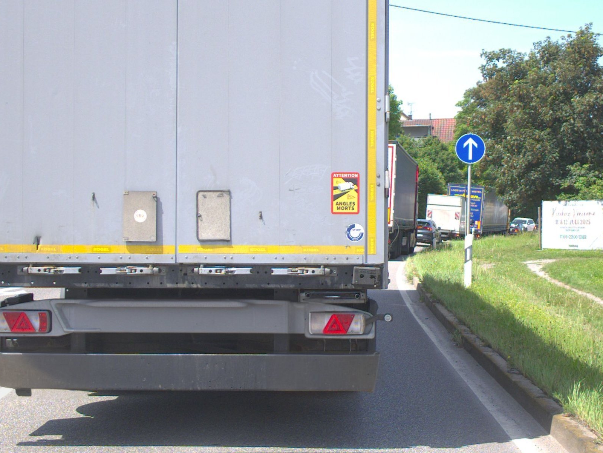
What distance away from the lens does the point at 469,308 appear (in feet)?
56.3

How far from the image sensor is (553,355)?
11660 millimetres

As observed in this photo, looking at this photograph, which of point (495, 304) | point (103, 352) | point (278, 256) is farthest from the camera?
point (495, 304)

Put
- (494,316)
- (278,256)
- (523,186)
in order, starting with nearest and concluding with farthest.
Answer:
(278,256), (494,316), (523,186)

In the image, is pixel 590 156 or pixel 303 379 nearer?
pixel 303 379

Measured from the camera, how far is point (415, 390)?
425 inches

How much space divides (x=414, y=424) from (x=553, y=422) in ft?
3.17

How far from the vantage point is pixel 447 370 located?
1222cm

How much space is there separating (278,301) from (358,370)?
3.41 metres

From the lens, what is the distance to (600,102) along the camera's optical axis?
49.3 metres

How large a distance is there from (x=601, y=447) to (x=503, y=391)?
320cm

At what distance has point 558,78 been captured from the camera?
5139 centimetres

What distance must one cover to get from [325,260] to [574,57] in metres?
47.1

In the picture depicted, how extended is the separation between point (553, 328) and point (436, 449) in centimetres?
635

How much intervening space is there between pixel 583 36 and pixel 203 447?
44906mm

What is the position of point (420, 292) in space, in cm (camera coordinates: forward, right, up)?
(2389, 219, -122)

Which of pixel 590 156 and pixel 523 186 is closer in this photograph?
pixel 590 156

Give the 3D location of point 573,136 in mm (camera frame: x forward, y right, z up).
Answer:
(50531, 10636, 3511)

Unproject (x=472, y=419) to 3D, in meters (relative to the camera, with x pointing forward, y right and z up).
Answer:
(9.29, 1.23, -1.37)

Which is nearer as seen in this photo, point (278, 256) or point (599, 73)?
point (278, 256)

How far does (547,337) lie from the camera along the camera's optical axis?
13281 millimetres

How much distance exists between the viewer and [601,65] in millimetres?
50705

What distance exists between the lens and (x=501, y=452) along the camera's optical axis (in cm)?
798
